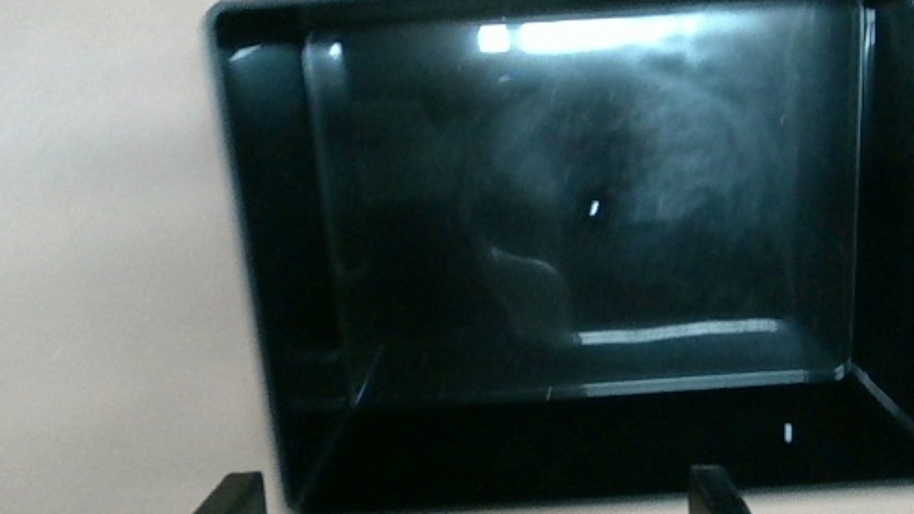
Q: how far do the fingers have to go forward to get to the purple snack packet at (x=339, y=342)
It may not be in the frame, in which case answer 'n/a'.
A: n/a
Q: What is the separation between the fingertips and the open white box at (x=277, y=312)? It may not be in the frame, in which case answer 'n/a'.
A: n/a
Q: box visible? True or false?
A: True.
